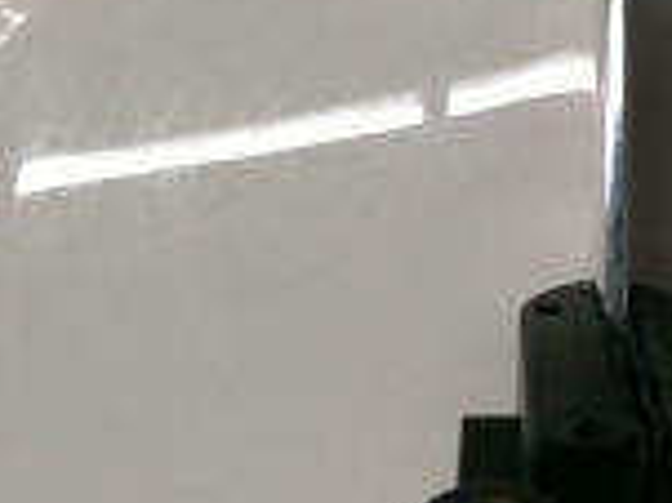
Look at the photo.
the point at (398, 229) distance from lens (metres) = 0.163
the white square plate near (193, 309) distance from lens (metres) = 0.193
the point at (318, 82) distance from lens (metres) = 0.182
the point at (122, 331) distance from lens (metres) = 0.204
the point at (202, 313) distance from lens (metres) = 0.191
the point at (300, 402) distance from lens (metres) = 0.171
